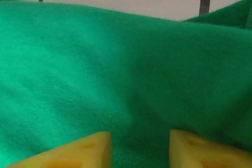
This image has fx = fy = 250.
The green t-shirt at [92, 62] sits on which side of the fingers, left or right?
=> With respect to the fingers, the green t-shirt at [92, 62] is located on the left.
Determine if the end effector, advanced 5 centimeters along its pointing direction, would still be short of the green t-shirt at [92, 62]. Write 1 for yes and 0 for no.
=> 0
